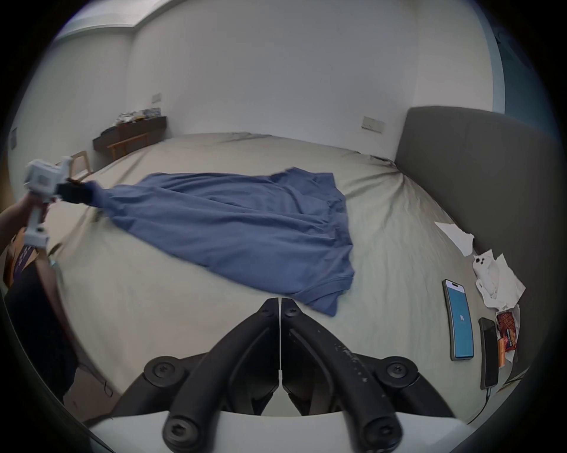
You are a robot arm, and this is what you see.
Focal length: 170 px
Q: Give the range difference of the spot at pixel (289, 153) relative to the spot at pixel (150, 287). No need to be exact.
A: It's 54 cm farther away.
Q: Need depth of the spot at pixel (253, 296) from the camera. No need to be exact.
A: 19 cm.
Q: Which of these is closer to the viewer: the spot at pixel (410, 244) or the spot at pixel (151, 254)?
A: Going with the spot at pixel (151, 254).
Q: What's the camera's distance to the spot at pixel (374, 300)? No need to be exact.
A: Approximately 19 cm.
